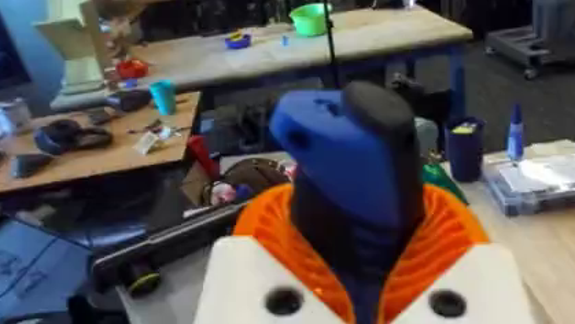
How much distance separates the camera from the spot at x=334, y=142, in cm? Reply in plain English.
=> Roughly 10.5 cm from the viewpoint.
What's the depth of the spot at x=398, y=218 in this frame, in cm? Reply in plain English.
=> 10.9 cm from the camera.
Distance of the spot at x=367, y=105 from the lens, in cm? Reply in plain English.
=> Around 10.8 cm.
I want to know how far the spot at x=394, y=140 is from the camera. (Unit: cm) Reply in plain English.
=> That's 10.3 cm.
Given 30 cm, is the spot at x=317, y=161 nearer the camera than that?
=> yes
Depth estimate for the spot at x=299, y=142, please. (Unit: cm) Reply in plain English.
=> That's 10.9 cm.
